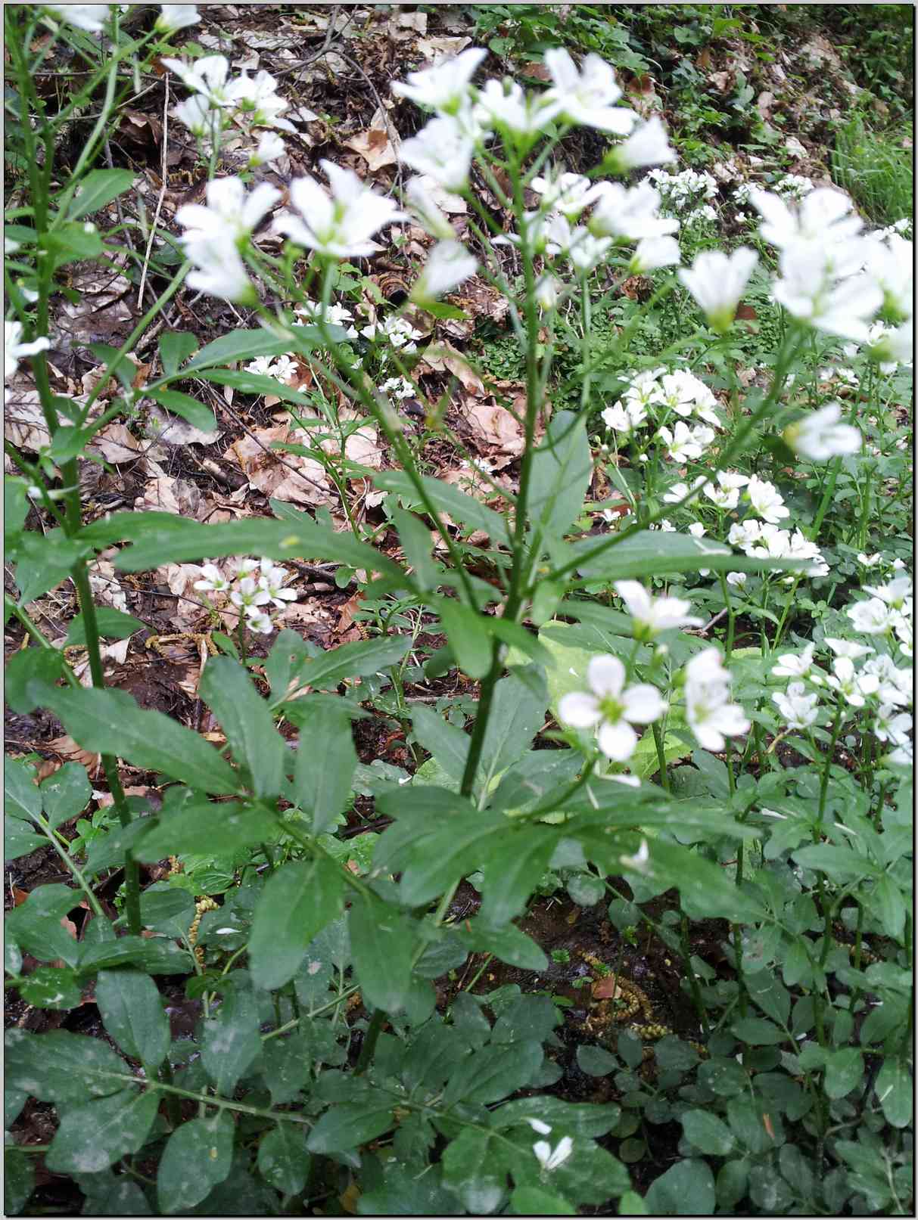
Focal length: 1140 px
camera-to-broad green leaf seen at (249, 544) distance: 0.19 metres
direct distance the broad green leaf seen at (249, 544)–the lanceolate leaf seen at (141, 738): 0.05 metres
